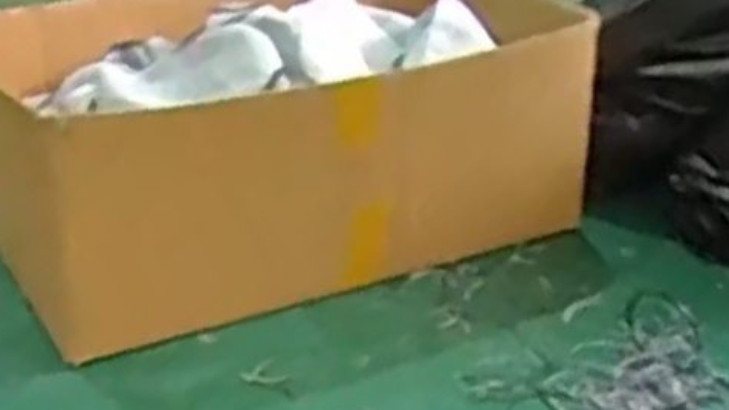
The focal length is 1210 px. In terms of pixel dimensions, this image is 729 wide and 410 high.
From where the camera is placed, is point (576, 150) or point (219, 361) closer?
point (219, 361)

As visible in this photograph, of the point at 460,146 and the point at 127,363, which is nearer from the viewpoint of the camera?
the point at 127,363

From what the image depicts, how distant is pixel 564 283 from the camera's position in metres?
1.64

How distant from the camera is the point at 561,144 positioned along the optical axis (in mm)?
1657

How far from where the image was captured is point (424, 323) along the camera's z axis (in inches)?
60.61

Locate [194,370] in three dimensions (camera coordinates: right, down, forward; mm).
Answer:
(-202, 197, 1433)

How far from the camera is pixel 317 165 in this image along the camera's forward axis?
1434 millimetres

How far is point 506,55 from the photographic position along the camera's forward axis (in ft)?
5.26

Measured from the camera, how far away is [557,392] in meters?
1.42

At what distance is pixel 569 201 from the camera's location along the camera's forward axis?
1693mm

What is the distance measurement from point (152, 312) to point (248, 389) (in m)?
0.14

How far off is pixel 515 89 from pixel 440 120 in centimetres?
10.8

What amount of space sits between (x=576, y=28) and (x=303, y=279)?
47.8 centimetres

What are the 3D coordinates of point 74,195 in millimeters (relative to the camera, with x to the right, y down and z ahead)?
(-318, -11, 1319)

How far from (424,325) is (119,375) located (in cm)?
38.7

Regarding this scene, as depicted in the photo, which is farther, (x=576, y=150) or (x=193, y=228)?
(x=576, y=150)

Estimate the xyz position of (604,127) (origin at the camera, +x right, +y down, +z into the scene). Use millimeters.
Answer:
(348, -112, 1776)

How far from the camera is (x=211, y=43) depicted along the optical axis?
1.52 metres

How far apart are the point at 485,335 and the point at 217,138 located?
0.42 m

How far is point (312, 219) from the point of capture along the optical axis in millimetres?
1458

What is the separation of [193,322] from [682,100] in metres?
0.77
